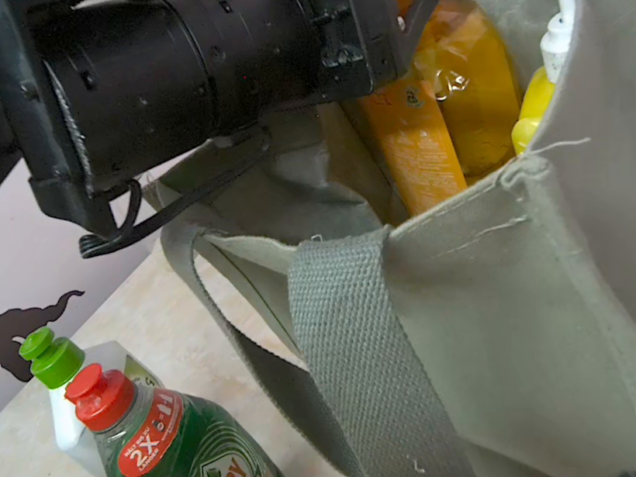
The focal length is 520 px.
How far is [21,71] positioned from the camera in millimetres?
163

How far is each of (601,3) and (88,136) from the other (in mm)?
174

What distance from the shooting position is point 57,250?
0.819 m

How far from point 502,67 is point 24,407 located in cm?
70.6

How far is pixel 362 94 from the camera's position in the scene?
220 mm

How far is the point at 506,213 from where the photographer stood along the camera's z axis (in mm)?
120

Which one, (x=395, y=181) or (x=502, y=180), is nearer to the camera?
(x=502, y=180)

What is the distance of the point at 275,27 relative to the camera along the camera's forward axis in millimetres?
207

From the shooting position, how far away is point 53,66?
0.536 feet

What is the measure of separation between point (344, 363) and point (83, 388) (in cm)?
21.7

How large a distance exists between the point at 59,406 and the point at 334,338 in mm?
319

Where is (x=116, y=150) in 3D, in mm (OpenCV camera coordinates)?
(-65, -27, 177)

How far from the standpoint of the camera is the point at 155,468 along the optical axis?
1.031 ft

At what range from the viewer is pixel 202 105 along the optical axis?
0.632 ft

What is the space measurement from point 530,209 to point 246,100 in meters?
0.126

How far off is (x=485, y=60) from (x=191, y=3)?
16.9cm

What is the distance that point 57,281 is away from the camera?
824 mm

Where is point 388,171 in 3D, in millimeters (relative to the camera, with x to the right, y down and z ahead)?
(45, -40, 319)

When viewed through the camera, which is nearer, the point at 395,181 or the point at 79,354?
the point at 395,181

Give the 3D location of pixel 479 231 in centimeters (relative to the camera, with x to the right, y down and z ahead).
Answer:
(4.1, -0.2, 12.7)

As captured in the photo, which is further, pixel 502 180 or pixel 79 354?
pixel 79 354

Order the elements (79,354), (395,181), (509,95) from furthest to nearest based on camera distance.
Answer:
(79,354) → (395,181) → (509,95)

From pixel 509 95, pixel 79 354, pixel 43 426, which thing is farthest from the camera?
pixel 43 426
